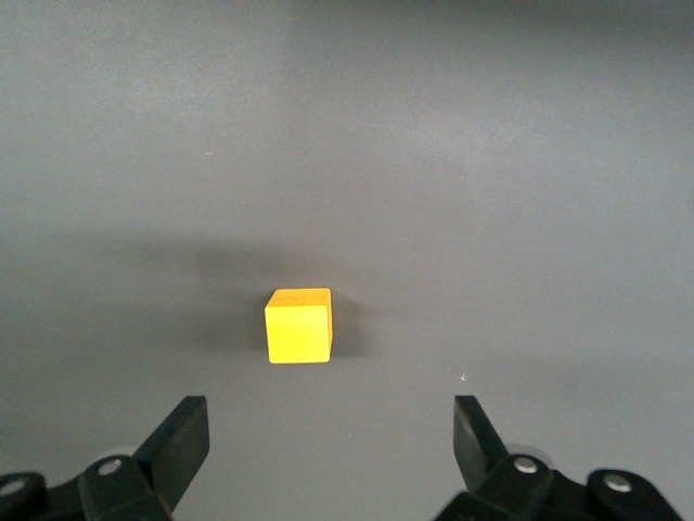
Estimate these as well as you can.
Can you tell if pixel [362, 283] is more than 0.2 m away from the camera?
yes
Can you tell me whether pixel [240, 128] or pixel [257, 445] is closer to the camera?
pixel [240, 128]
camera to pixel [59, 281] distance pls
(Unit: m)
0.383
